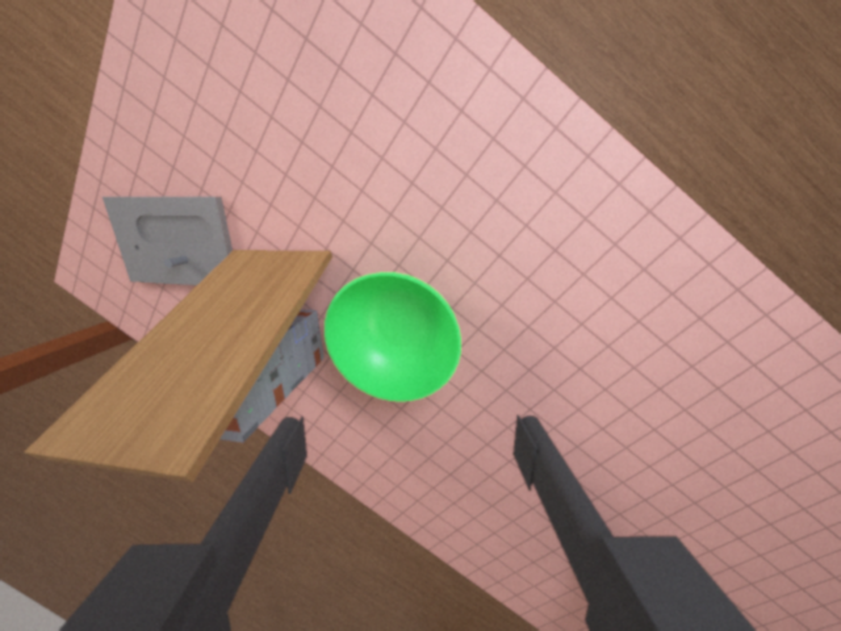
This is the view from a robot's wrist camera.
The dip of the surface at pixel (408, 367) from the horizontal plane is 44 degrees.
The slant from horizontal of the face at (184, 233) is 0 degrees.
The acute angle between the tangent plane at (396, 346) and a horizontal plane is 6 degrees.
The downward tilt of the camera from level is 67 degrees.
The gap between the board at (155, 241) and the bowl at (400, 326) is 15 centimeters.
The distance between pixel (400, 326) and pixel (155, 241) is 33 centimeters.
